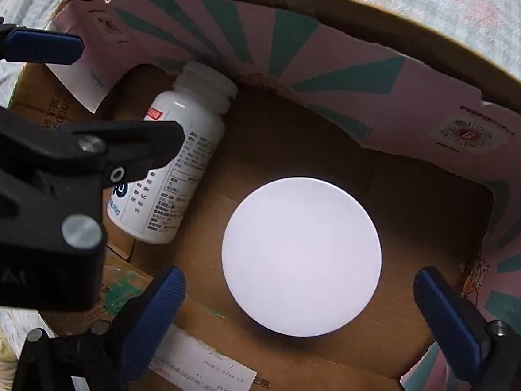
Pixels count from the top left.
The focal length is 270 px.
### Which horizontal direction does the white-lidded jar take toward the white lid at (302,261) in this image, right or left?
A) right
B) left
A

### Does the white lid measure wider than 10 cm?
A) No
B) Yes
A

